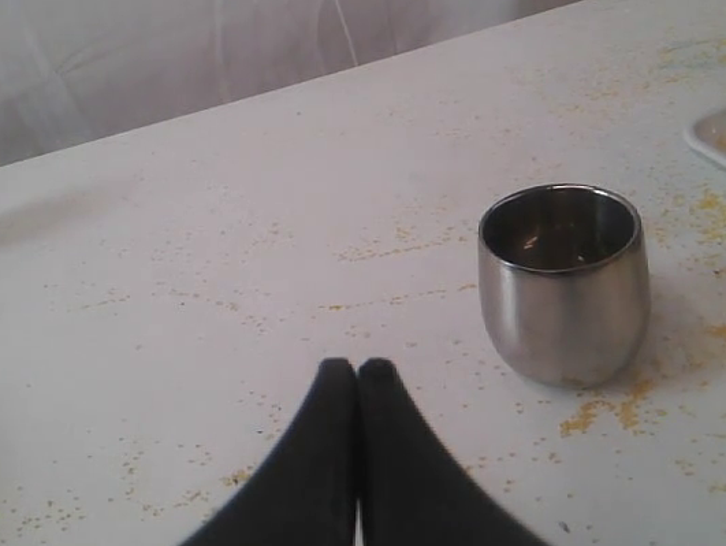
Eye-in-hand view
[request] Compute the depth of the point at (630, 112) in camera coordinates. Answer in a sentence.
[reply] From the look of it, the point at (630, 112) is 19.8 inches from the camera.
[request] The point at (193, 542) is how far from the camera? Answer in a sentence.
[reply] In camera coordinates, the point at (193, 542) has a depth of 2.7 inches.
[request] Less than 10 inches between the lens and the point at (21, 517)? (Y/N)
[reply] N.
[request] Give me the depth of the point at (216, 82). Answer in a sentence.
[reply] In this image, the depth of the point at (216, 82) is roughly 30.7 inches.
[request] The point at (115, 129) is how far from the camera? Answer in a sentence.
[reply] The camera is separated from the point at (115, 129) by 31.5 inches.
[request] Checking: how far is the point at (461, 260) from my camera right now? Answer in a sentence.
[reply] The point at (461, 260) lies at roughly 16.0 inches from the camera.
